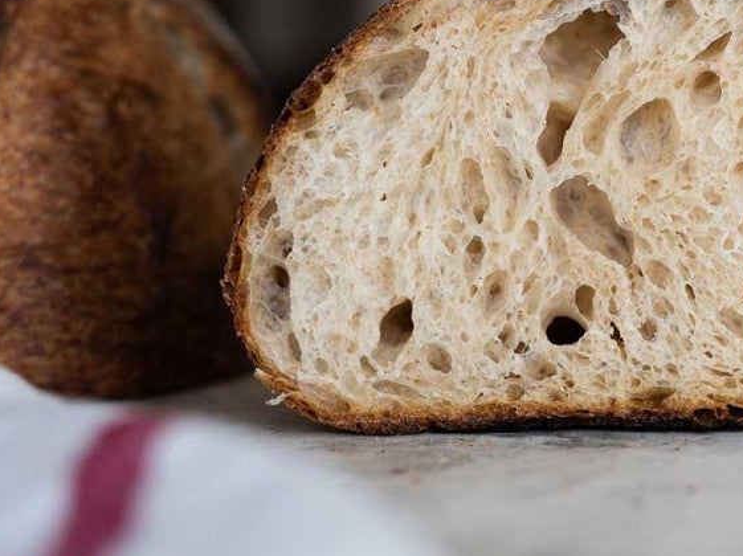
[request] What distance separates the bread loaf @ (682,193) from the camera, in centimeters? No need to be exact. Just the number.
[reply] 44
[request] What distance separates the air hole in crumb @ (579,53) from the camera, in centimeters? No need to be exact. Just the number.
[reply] 46
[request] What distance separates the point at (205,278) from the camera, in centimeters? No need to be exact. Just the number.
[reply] 53
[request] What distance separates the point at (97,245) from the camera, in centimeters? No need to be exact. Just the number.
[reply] 50
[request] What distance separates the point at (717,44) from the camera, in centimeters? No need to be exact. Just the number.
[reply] 45
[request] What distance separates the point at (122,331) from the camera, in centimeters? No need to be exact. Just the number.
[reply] 51
